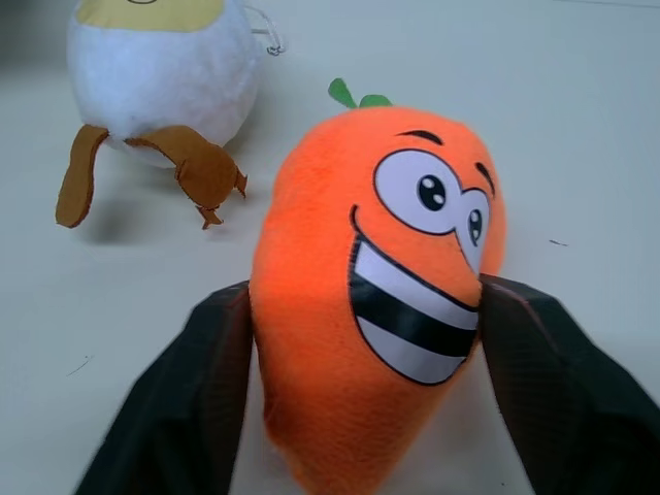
camera-to-carrot at pixel (320, 268) distance: 8cm
line length the carrot at pixel (320, 268) to the spot at pixel (216, 65): 9cm
nearer to lens (the spot at pixel (216, 65) / the spot at pixel (429, 314)): the spot at pixel (429, 314)
the spot at pixel (85, 68) camera depth: 12cm
Euclidean the spot at pixel (339, 372)–the spot at pixel (429, 314): 2cm
depth at the spot at pixel (415, 397): 8cm
the spot at pixel (144, 403) distance to camera: 6cm
